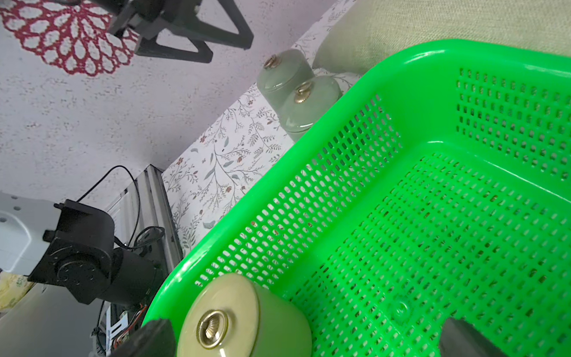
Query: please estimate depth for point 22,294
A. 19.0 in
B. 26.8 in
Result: B
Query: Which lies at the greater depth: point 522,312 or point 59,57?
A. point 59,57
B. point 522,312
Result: A
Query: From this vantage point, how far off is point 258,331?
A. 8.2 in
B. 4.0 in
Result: A
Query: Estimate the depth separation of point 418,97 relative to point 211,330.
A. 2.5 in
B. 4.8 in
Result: A
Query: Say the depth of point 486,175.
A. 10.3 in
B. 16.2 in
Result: A
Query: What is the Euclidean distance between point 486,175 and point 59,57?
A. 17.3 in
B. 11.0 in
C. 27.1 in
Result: C
